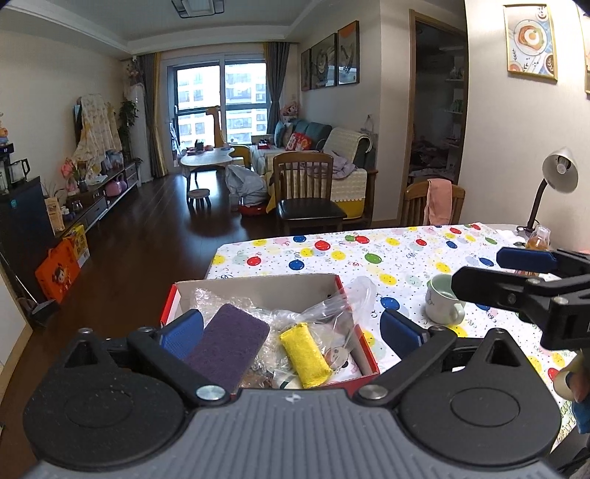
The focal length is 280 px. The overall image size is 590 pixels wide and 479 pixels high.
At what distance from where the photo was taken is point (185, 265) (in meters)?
2.004

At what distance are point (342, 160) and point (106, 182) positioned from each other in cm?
281.3

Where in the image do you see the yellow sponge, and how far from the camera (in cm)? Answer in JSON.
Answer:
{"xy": [304, 354], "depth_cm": 33.2}

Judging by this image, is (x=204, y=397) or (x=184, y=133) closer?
(x=204, y=397)

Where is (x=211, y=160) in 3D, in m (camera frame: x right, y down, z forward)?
(-1.005, -1.068, 3.236)

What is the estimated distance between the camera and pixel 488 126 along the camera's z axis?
1.042 m

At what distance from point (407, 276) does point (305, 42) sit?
167.11 inches

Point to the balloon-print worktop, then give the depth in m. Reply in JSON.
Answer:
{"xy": [387, 254], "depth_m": 0.722}

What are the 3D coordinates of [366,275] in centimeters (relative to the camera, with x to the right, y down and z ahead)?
(17.8, 7.0, 63.9)

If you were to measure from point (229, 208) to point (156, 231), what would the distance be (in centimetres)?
87.0

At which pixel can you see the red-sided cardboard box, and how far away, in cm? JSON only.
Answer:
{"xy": [258, 291], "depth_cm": 45.8}

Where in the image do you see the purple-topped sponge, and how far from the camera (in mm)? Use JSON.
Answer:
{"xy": [229, 343], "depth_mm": 305}

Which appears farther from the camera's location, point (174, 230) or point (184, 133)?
point (184, 133)

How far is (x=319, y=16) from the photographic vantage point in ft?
8.040

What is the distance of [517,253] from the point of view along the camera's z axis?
17.2 centimetres

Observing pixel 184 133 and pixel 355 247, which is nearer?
pixel 355 247

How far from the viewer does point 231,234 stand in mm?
2474

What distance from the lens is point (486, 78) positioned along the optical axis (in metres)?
0.938

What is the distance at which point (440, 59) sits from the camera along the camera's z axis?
8.865 ft

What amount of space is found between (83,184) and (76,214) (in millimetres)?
538

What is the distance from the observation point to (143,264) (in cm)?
199.6
